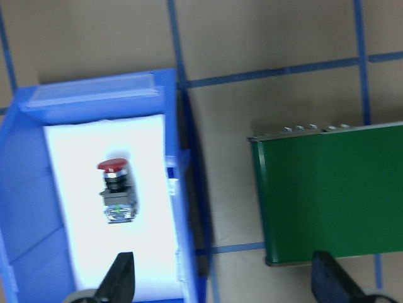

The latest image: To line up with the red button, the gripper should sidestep left.
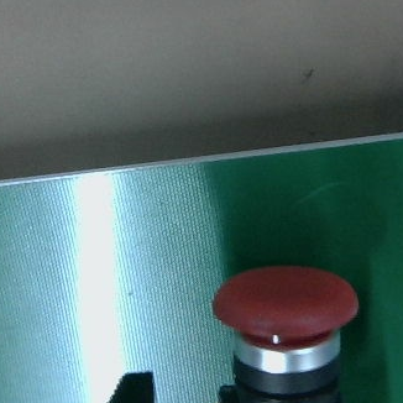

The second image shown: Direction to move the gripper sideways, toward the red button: left.
